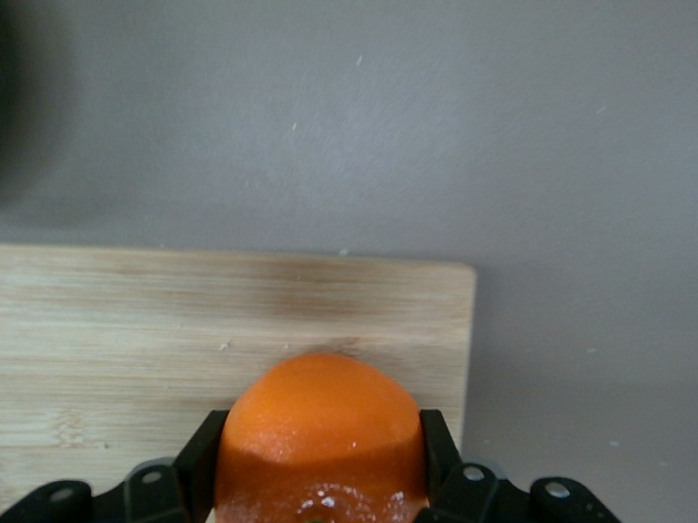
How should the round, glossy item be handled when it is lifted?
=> Gently, without squeezing it hard
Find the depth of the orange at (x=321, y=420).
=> 12.9 cm
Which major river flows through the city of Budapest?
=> The Danube flows through Budapest.
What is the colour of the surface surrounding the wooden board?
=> Grey
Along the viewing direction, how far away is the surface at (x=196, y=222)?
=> 19.9 cm
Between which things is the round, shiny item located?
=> The round item is between the two black gripper fingers.
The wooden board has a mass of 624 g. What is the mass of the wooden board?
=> 624 g
